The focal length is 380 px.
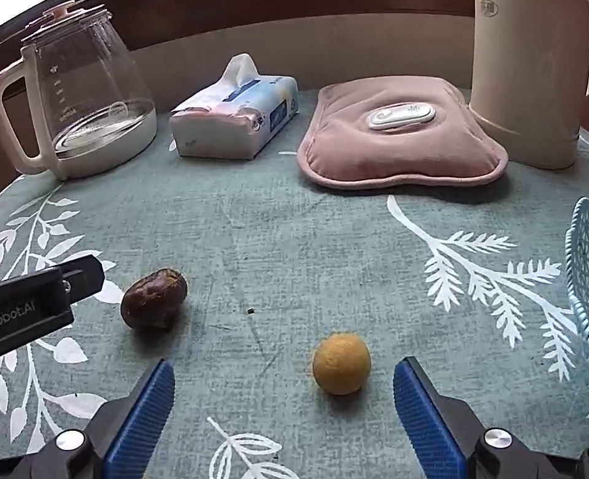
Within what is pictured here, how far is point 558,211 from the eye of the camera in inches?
9.47

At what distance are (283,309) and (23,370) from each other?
16.9 cm

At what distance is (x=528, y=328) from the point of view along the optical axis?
170 mm

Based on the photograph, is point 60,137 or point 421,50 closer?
point 60,137

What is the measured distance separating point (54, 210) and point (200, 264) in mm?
207

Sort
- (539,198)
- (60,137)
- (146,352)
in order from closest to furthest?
(146,352) → (539,198) → (60,137)

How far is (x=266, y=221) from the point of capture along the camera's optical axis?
0.874ft

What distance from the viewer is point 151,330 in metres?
0.201

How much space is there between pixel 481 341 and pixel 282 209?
0.162 metres

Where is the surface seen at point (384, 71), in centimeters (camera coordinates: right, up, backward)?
(13.7, 25.4, -52.4)

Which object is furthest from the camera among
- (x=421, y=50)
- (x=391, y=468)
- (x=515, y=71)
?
(x=421, y=50)

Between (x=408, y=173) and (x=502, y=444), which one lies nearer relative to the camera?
(x=502, y=444)

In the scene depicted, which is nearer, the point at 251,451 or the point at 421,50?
the point at 251,451

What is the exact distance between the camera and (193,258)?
245mm

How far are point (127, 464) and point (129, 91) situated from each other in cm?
42.4

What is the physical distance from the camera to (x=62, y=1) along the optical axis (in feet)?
1.788

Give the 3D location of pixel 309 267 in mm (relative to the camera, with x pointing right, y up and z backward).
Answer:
(9, -16, -228)

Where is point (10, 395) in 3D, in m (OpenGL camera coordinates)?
(-0.169, -0.090, -0.165)

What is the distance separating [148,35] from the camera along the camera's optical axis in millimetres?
501

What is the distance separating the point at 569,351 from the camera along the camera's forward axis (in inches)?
6.06

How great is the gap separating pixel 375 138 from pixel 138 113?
11.18 inches

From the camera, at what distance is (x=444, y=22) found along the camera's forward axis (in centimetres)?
47.1

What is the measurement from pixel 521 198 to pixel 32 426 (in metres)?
0.359
